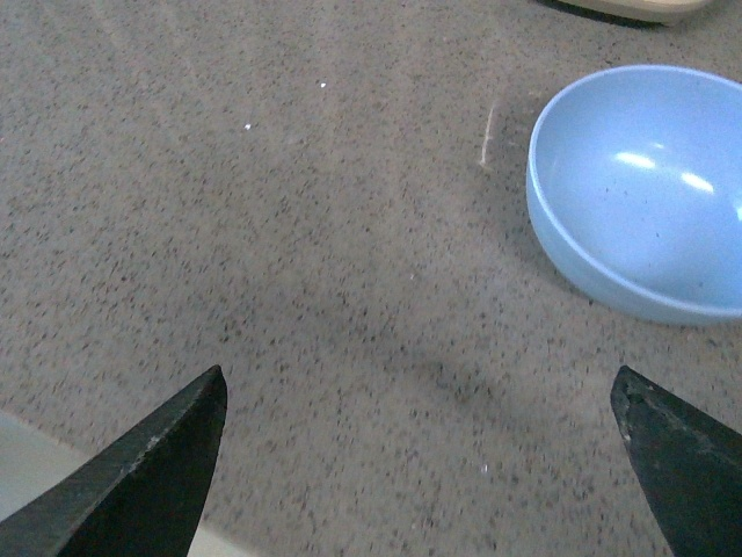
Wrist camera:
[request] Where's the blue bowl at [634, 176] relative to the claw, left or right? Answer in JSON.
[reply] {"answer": "right"}
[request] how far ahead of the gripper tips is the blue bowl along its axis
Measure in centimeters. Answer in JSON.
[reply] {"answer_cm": 17.9}
